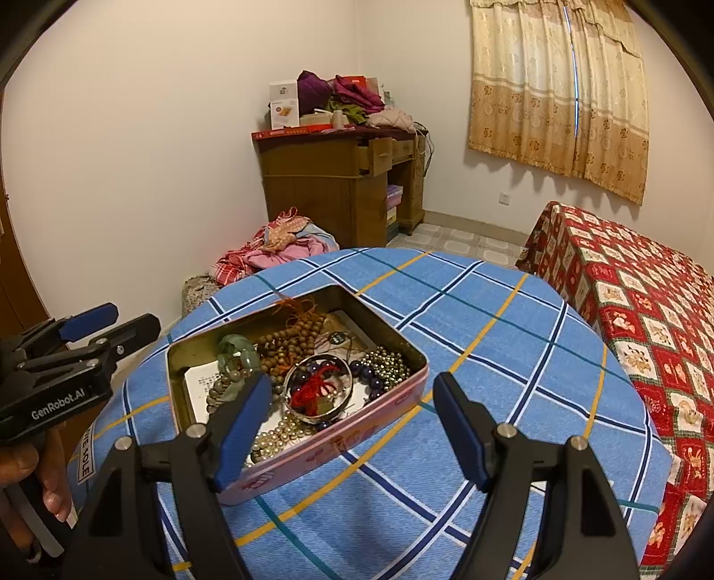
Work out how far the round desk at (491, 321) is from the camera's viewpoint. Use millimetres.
294 millimetres or so.
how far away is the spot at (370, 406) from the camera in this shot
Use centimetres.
Somewhere near 17.6 centimetres.
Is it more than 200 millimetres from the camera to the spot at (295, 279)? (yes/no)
yes
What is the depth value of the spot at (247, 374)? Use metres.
Maybe 0.212 metres.
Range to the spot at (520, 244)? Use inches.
The camera is 72.9 inches from the spot at (520, 244).
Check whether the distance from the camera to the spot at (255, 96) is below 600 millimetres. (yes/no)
no
